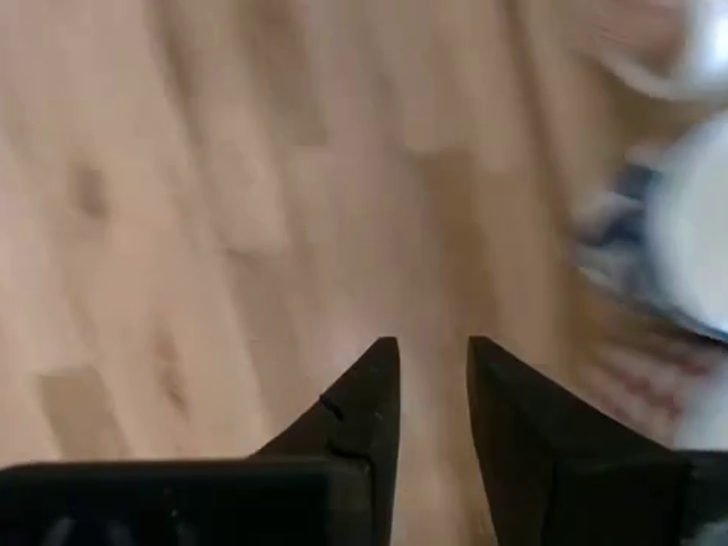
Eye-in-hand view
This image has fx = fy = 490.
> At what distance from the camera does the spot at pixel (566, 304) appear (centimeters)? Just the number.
31.6
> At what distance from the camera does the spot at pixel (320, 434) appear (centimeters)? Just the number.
6.4
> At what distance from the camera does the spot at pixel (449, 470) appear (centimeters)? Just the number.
32.7
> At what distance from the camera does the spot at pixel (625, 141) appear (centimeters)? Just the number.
30.0
